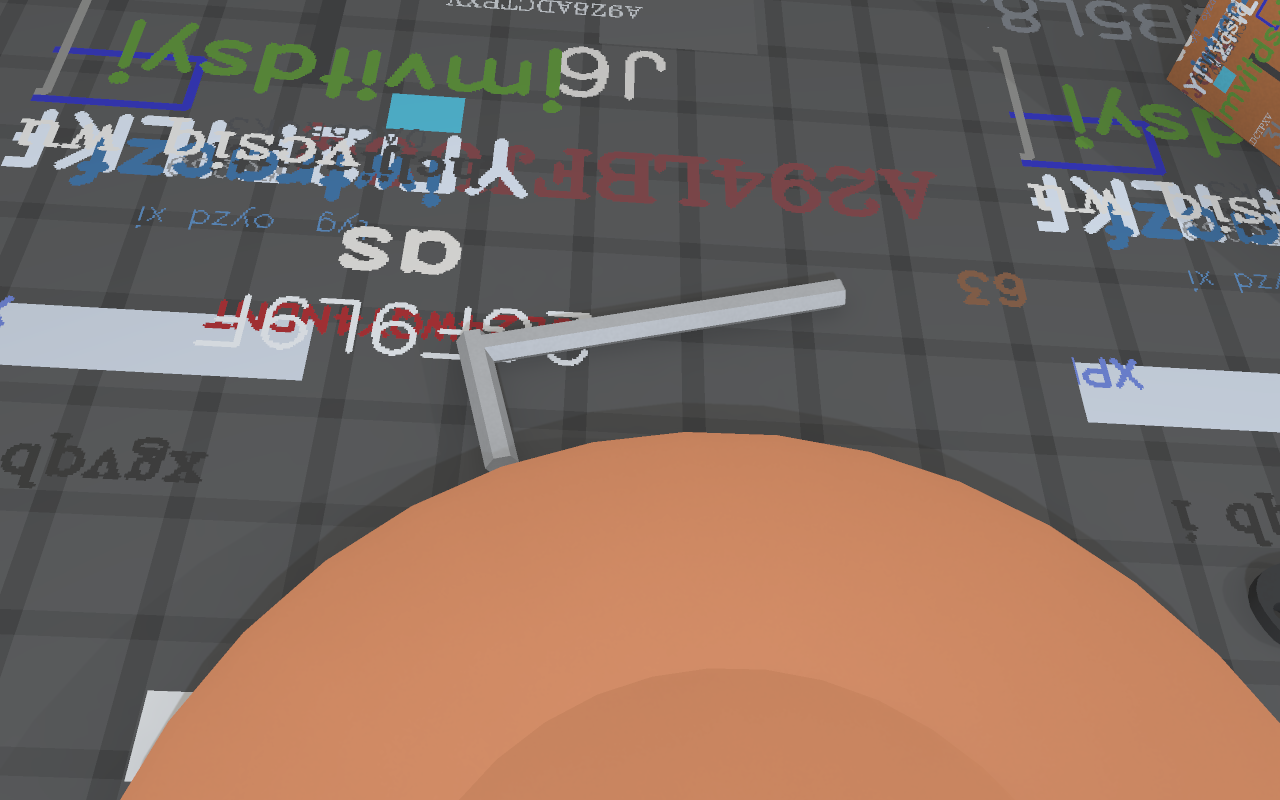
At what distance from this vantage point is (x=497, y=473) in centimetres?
22.9

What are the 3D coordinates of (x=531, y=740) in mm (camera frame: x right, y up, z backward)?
(-19, -59, -209)

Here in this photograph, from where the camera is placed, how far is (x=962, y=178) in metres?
0.31

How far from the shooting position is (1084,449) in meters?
0.26

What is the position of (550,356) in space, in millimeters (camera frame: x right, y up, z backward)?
(-20, 10, -264)

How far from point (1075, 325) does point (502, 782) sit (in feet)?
0.55

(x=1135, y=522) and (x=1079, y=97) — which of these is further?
(x=1079, y=97)

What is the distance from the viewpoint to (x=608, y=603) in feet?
0.72

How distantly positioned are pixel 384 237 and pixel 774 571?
12.2 centimetres

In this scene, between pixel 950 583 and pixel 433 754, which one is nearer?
pixel 433 754

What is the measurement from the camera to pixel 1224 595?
242 millimetres

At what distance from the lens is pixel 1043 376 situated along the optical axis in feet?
0.89

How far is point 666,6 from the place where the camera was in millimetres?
339

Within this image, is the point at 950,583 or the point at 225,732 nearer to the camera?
the point at 225,732

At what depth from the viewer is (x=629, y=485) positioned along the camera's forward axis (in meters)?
0.23

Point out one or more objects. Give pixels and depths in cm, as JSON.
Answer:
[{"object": "hex key", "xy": [607, 332], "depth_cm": 26.2}]

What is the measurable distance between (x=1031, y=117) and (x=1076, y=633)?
0.521 feet

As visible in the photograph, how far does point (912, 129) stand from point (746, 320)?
8.5cm
